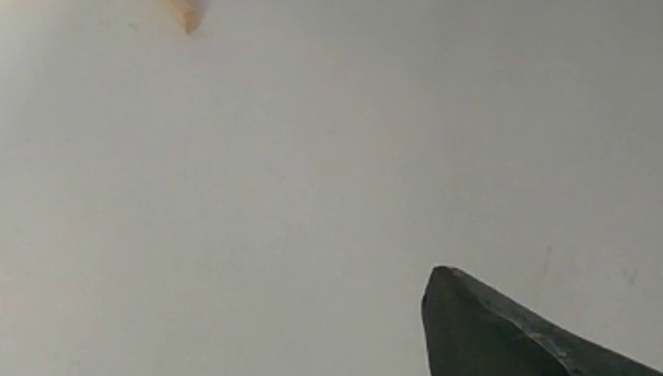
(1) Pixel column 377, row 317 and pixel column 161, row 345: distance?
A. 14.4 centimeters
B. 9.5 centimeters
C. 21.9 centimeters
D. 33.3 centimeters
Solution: A
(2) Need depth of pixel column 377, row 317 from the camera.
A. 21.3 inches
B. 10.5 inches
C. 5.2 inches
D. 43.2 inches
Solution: A
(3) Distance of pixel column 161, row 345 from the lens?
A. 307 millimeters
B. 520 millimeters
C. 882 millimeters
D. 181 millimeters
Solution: B
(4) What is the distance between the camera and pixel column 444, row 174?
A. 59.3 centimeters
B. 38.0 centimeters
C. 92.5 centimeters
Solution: A
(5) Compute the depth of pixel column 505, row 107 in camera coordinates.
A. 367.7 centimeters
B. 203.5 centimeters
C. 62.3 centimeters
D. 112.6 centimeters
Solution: C
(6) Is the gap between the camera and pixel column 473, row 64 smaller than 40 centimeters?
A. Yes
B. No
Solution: B
